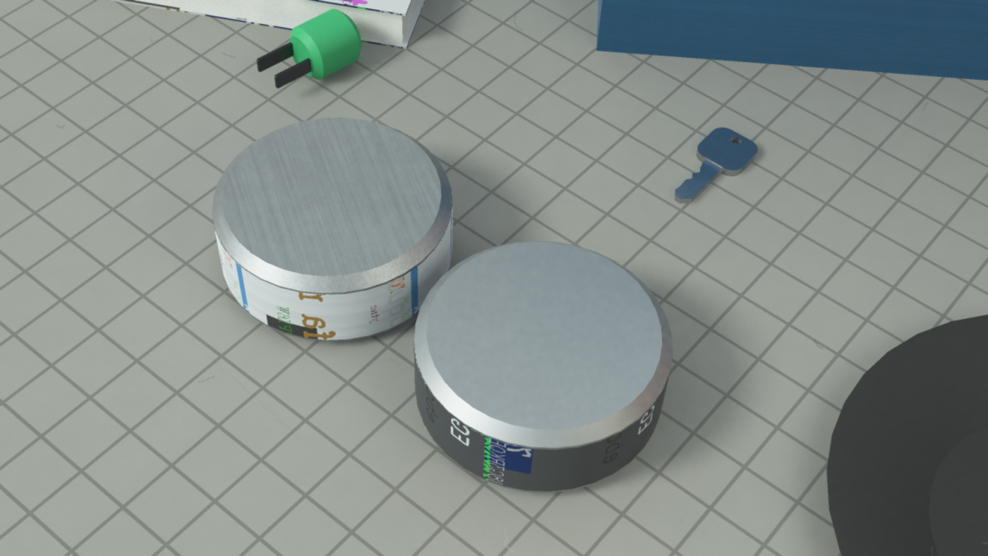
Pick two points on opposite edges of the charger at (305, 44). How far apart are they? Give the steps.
Actual span ≈ 2.3 cm
Endpoints: (296, 26), (322, 78)
Span in the image = √((322 - 296)² + (78 - 26)²) = 58 px
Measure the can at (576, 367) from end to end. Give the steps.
Actual span ≈ 8.2 cm
Endpoints: (414, 361), (669, 371)
Span in the image = √((669 - 414)² + (371 - 361)²) = 255 px
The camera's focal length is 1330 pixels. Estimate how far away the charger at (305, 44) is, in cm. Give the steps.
Distance = focal length · actual span / span in the image = 1330 · 2.3 / 58 = 52.7 cm
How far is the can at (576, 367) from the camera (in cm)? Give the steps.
Distance = focal length · actual span / span in the image = 1330 · 8.2 / 255 = 42.8 cm
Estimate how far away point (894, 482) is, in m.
0.429
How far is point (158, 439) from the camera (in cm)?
44.2
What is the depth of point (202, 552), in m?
0.416
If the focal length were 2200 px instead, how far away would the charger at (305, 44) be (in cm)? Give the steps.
Distance = focal length · actual span / span in the image = 2200 · 2.3 / 58 = 87.2 cm
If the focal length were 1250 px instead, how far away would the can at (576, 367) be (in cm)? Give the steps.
Distance = focal length · actual span / span in the image = 1250 · 8.2 / 255 = 40.2 cm
